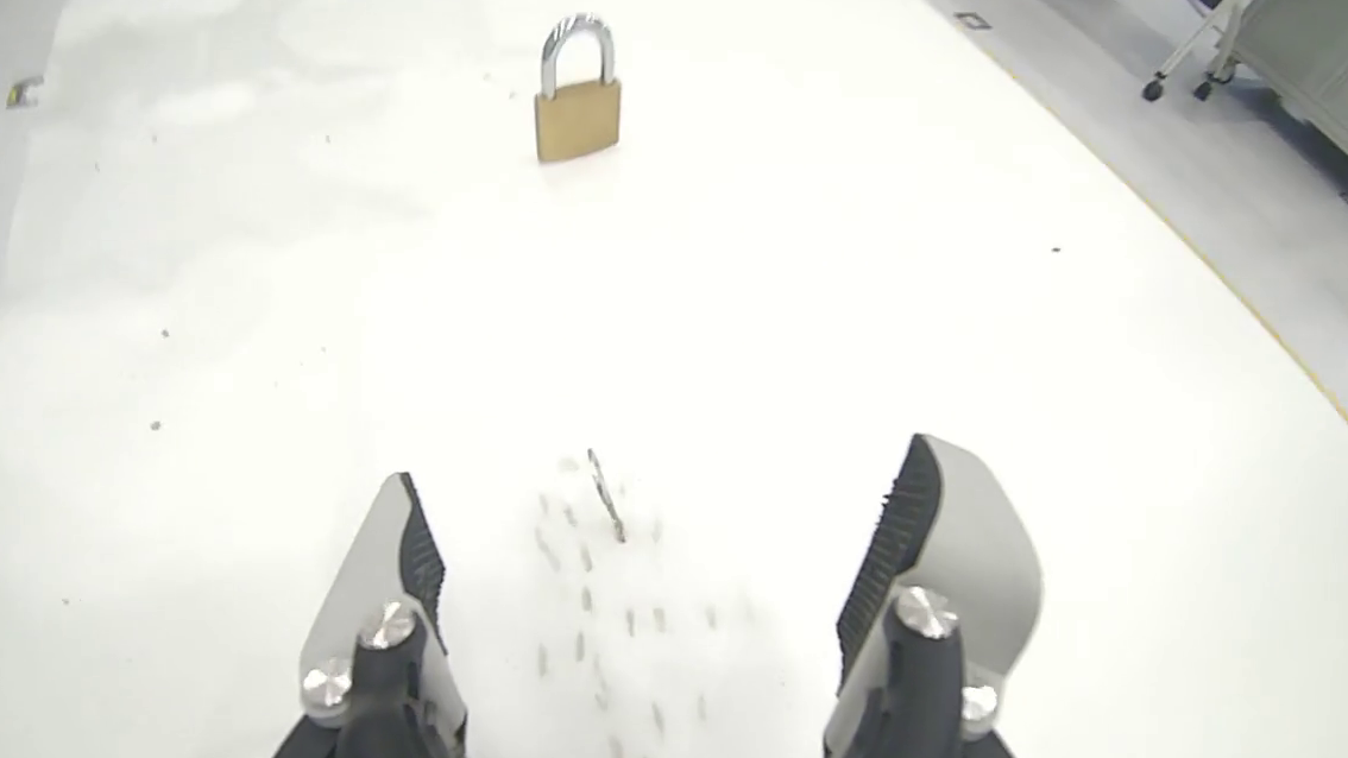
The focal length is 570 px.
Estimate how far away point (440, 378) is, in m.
0.226
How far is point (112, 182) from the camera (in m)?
0.277
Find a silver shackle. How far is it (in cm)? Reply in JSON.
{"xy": [579, 23], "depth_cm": 25.3}
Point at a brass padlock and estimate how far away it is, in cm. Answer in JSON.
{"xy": [573, 119], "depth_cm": 28.3}
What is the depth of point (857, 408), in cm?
22.9
